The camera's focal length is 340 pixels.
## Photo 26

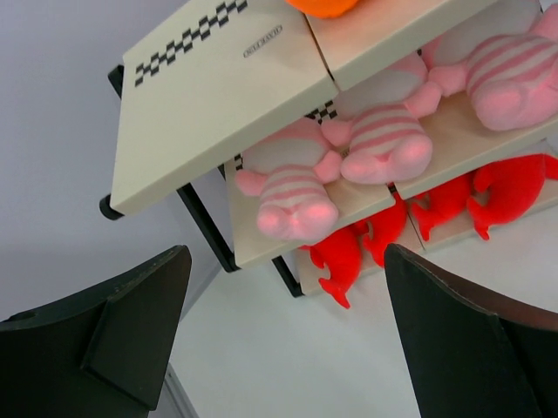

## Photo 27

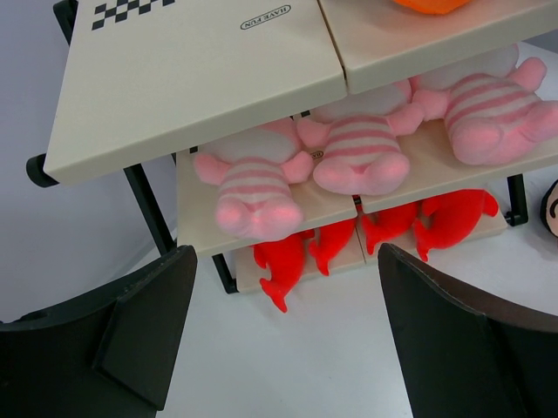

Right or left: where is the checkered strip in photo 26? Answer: left
